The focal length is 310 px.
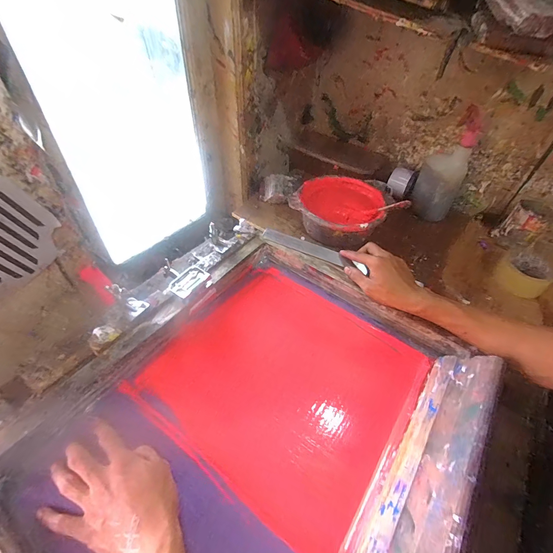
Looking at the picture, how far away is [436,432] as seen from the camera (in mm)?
381

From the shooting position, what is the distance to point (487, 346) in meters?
0.440

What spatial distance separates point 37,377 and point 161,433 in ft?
0.666

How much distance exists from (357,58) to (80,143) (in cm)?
168.2

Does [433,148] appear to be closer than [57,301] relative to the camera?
No

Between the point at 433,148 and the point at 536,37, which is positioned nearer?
the point at 536,37

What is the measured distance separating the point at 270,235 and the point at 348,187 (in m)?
0.236

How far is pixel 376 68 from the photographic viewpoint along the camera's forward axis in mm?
712

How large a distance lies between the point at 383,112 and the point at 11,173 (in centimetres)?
76.9

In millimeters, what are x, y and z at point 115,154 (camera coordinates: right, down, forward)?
(-929, -712, 1798)

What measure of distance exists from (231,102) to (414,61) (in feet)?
1.389

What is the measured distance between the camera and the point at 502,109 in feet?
1.994

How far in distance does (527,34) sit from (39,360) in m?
0.782

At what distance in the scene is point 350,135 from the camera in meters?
0.835

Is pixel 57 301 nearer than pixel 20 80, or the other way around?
pixel 20 80

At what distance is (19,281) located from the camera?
1.509 ft

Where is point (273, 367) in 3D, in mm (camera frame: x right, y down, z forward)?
(-4, 145, 509)

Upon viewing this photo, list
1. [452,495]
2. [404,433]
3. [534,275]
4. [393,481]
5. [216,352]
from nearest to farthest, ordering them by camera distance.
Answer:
[452,495] < [393,481] < [404,433] < [216,352] < [534,275]

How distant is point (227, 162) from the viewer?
0.783m

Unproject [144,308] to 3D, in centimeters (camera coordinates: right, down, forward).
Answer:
(-20.3, 4.7, 49.0)

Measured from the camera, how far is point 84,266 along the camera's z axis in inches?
21.55

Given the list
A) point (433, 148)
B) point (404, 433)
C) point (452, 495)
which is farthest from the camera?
point (433, 148)

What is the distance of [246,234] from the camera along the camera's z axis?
0.619 metres
